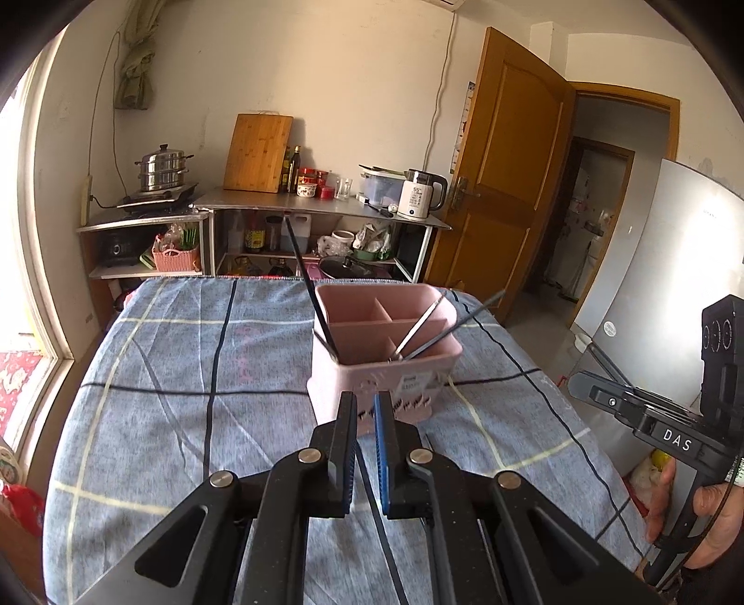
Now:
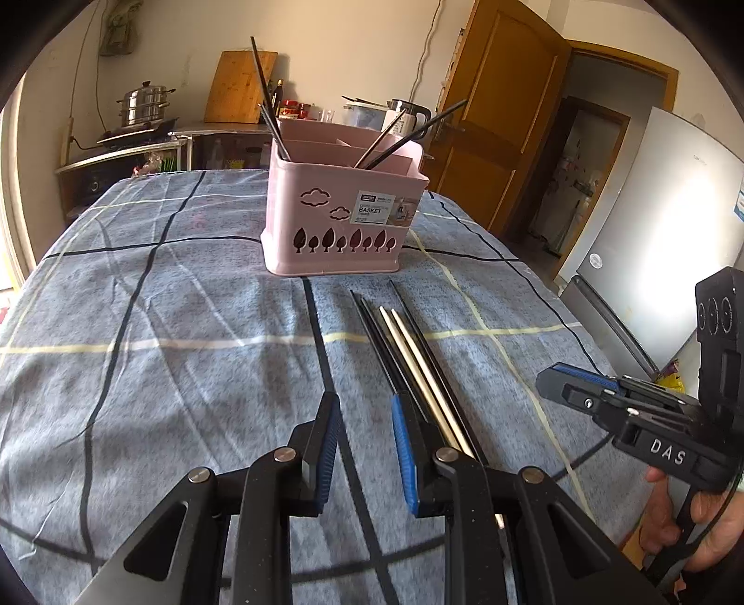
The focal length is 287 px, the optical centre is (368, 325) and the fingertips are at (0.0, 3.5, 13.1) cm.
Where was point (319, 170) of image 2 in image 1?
[368, 369]
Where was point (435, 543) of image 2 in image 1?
out of view
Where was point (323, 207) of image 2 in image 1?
[370, 392]
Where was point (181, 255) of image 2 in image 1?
[238, 414]
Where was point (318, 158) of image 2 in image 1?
[363, 349]
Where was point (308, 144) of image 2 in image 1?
[353, 327]
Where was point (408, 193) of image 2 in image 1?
[443, 366]
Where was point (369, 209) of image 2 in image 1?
[410, 385]
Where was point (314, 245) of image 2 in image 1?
[361, 414]
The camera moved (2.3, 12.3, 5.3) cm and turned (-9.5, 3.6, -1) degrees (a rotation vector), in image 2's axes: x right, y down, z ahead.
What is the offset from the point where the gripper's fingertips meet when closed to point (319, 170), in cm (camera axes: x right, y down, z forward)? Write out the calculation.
Match in image 1: (368, 369)
Lens distortion: too large to triangulate
Depth by eye ≈ 20.6 cm
Right of the camera ≈ -4.0 cm
Down from the camera ≈ -12.7 cm
Offset = (right, down, depth) − fingertips = (-4.0, -12.7, 20.6) − (0.0, 3.5, 13.1) = (-4.0, -16.2, 7.5) cm
Between the fingers? no
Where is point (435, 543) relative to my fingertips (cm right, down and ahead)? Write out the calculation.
Match in image 1: out of view, so can't triangulate
Depth by eye ≈ 12.4 cm
Right of the camera ≈ 3.8 cm
Down from the camera ≈ 12.3 cm
Offset = (right, down, depth) − fingertips = (3.8, 12.3, 12.4) − (0.0, 3.5, 13.1) = (3.8, 8.8, -0.7) cm
Between the fingers? no
